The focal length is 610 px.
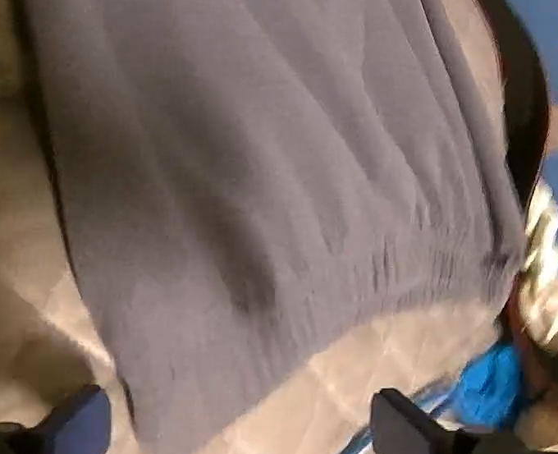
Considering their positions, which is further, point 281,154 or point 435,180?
point 435,180

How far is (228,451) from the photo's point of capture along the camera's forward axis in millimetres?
201

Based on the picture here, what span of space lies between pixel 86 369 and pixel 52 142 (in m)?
0.061

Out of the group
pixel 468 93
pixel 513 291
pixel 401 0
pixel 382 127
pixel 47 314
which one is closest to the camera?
pixel 47 314

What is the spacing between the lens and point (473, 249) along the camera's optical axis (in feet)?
1.212

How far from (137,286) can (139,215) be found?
20mm

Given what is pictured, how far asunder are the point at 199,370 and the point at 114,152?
0.072 m

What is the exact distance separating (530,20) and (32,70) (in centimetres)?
48.1

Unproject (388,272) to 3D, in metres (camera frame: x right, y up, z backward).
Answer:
(0.051, -0.020, -0.277)

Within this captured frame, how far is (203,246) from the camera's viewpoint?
0.597 ft

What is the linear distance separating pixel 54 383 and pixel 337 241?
121 millimetres

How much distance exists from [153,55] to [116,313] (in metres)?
0.074

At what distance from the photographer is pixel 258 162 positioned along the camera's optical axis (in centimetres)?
19.1

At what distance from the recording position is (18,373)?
14.0cm

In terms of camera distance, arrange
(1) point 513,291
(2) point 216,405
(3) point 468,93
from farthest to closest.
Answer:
1. (1) point 513,291
2. (3) point 468,93
3. (2) point 216,405

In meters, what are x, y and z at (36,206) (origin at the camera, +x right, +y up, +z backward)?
(-0.061, 0.006, -0.146)

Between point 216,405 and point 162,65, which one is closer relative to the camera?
point 162,65

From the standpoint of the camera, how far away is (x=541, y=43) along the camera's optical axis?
1.629 ft

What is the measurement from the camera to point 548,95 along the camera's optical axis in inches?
18.72

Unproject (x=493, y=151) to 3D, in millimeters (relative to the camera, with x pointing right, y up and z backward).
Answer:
(139, 49, -375)

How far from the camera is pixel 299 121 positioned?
0.211 m

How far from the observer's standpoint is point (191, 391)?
0.183 meters

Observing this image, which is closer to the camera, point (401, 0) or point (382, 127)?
point (382, 127)
